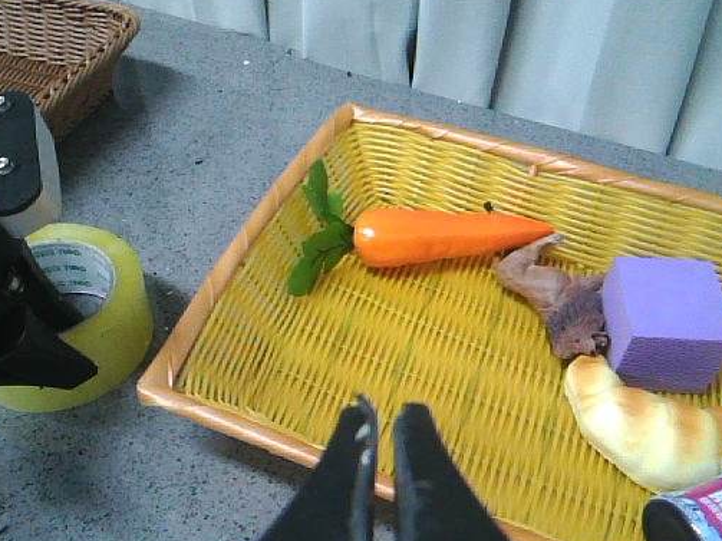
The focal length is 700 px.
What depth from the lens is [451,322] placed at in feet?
1.521

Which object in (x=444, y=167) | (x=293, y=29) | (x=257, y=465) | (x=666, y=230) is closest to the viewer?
(x=257, y=465)

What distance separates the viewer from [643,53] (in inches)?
21.95

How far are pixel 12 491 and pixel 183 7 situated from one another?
0.519 meters

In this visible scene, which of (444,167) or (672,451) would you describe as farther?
(444,167)

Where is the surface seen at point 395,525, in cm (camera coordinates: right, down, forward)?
(0.5, 3.3, 9.3)

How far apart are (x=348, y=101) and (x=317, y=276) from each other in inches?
9.26

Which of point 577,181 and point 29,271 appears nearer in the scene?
point 29,271

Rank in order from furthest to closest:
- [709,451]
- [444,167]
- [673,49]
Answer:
[673,49] → [444,167] → [709,451]

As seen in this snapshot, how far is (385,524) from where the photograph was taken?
10.1cm

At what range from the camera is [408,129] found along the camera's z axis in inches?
20.34

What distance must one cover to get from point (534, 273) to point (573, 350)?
0.059 meters

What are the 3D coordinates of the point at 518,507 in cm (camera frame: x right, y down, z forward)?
(8.4, 12.6, 37.4)

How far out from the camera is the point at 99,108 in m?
0.622

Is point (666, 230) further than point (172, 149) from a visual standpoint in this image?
No

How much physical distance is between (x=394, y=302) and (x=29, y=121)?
24.9cm

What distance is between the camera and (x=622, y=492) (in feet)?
1.256

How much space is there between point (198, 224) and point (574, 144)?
1.090 ft

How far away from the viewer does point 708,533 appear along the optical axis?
0.317m

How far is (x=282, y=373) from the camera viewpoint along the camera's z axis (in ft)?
1.392

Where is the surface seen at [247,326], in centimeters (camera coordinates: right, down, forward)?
(-6.7, 3.3, 41.6)

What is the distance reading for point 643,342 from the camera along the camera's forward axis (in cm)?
39.3

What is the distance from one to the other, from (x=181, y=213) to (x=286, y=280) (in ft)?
0.433
